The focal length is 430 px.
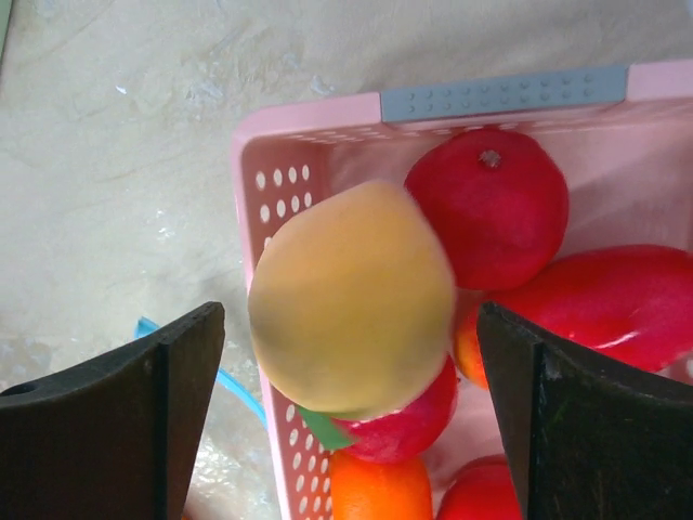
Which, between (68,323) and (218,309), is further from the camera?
(68,323)

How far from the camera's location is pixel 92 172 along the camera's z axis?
0.980ft

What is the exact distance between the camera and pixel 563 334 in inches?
7.07

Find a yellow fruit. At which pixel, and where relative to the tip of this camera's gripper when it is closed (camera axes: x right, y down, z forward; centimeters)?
(351, 298), offset (0.0, -0.5, -0.3)

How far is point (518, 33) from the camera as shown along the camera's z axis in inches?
8.11

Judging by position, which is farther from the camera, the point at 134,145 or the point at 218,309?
the point at 134,145

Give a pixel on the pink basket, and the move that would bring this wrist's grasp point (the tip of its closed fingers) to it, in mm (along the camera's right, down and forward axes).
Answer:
(260, 142), offset (-38, -67, 27)

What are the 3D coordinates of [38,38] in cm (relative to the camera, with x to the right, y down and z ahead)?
(-21.1, -15.2, 28.1)

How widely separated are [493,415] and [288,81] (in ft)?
0.774

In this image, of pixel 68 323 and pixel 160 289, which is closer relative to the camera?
pixel 160 289

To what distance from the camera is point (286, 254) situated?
15.3cm

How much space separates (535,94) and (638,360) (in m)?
0.116

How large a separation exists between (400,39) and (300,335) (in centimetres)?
16.6

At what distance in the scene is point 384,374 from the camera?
0.498 feet

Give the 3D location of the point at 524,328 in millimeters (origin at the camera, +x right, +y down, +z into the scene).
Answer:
(46, 17, 115)

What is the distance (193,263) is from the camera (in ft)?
0.973

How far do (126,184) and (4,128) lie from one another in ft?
0.358

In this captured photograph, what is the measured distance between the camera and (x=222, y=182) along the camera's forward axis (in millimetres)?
273

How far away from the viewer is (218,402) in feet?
1.071
